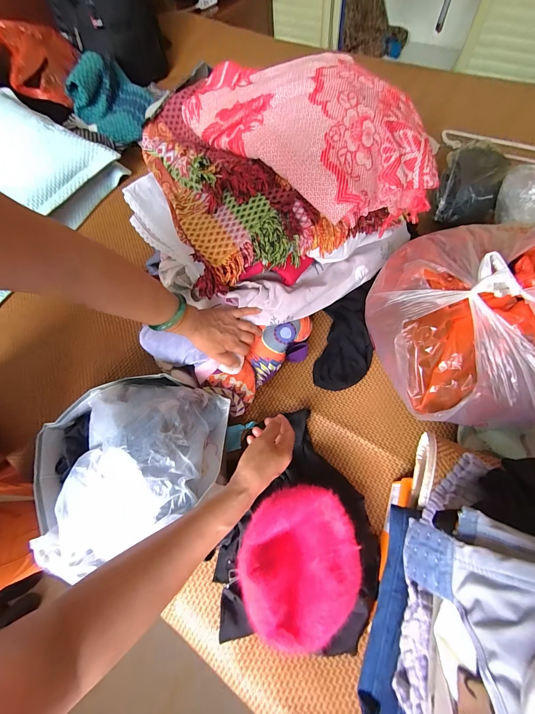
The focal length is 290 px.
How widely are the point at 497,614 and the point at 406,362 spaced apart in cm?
30.6

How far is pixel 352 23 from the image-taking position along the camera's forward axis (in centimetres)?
174.6

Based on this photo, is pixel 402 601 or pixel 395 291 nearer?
pixel 402 601

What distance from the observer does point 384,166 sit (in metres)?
0.454

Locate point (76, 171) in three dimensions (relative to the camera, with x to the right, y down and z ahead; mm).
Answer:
(-556, -540, 845)

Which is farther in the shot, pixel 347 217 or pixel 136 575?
pixel 347 217

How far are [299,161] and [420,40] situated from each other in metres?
2.372

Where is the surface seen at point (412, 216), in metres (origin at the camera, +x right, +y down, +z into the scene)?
(0.285, -0.276, 0.570)

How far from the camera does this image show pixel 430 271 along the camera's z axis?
453mm

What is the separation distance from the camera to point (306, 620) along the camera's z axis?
1.293 feet

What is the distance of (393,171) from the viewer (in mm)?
459

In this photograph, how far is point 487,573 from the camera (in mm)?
236

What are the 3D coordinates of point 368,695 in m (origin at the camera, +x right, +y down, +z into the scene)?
(0.114, 0.381, 0.326)

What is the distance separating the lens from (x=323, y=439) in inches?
22.74

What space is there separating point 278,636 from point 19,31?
6.260 ft

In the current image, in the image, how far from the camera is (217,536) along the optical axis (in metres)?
0.334

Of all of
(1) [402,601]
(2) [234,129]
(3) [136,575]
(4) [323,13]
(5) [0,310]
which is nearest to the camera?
(3) [136,575]

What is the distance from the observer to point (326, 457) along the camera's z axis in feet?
1.853

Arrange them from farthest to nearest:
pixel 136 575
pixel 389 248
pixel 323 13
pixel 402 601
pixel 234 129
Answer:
pixel 323 13 > pixel 389 248 > pixel 234 129 > pixel 402 601 > pixel 136 575

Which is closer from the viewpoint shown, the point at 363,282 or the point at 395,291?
the point at 395,291

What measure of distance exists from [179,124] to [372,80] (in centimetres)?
36.9

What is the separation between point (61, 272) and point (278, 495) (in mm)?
405

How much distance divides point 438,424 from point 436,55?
7.614 feet
